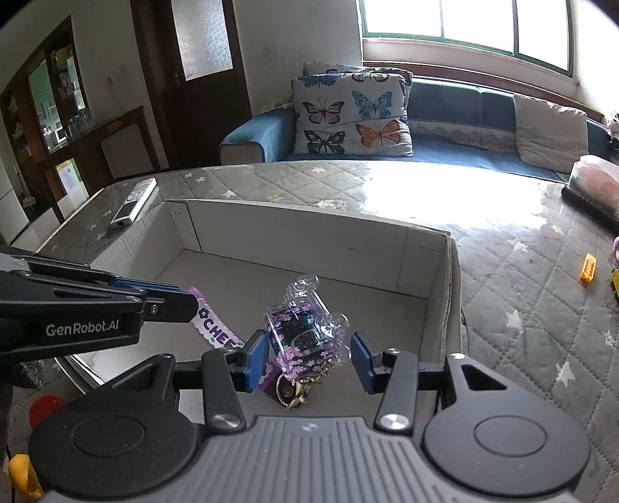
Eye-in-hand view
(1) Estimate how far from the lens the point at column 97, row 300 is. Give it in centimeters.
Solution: 8.0
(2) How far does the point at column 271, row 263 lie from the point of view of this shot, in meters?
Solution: 0.276
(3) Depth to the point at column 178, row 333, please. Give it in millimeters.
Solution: 229
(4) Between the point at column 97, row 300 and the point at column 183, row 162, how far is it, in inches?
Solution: 101.7
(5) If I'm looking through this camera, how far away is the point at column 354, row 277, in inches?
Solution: 9.7
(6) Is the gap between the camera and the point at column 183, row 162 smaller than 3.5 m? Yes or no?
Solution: Yes.
